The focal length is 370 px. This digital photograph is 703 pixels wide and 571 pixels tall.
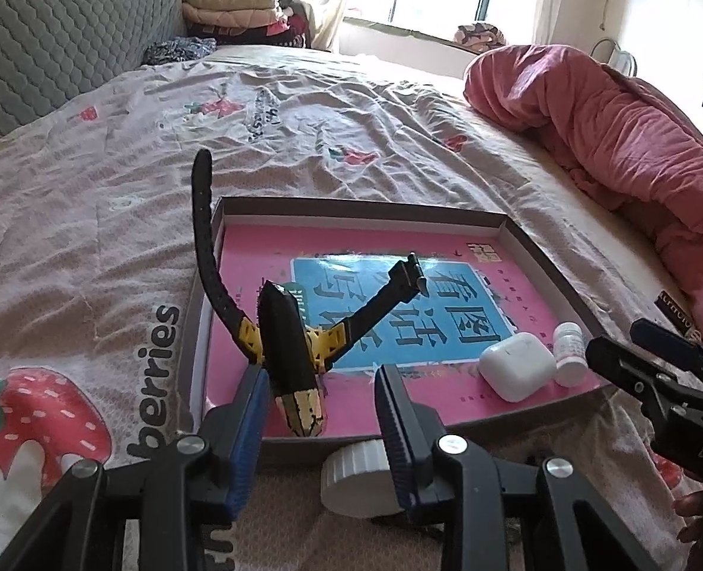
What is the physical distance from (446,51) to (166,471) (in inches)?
126.84

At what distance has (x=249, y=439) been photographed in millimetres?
84

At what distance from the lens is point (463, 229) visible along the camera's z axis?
37.2 centimetres

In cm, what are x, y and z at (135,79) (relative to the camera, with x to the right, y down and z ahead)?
(-47.2, -46.2, 60.7)

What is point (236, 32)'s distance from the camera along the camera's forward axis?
140.0 cm

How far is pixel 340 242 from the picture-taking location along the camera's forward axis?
0.323m

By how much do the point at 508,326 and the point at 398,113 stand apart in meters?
0.573

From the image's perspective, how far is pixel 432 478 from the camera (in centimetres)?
7.2

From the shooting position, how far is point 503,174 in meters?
0.523

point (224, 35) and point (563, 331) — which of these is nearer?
point (563, 331)

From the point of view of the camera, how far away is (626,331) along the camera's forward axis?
0.307 meters

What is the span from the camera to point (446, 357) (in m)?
0.239

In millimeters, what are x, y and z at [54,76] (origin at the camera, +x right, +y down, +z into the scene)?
(-663, -480, 510)

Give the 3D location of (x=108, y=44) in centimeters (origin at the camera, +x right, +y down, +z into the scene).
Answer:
(-69.0, -70.4, 70.2)

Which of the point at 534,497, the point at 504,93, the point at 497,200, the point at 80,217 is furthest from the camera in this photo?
the point at 504,93

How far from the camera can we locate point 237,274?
0.267 m

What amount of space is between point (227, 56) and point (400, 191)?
1139 millimetres

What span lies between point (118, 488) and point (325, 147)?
48.0cm

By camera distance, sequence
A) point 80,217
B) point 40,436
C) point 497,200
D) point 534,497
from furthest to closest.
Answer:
point 497,200 → point 80,217 → point 40,436 → point 534,497

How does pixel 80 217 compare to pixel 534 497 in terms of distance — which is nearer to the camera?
pixel 534 497

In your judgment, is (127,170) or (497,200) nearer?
(127,170)

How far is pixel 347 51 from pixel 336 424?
291.2cm

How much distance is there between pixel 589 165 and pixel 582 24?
2.905m
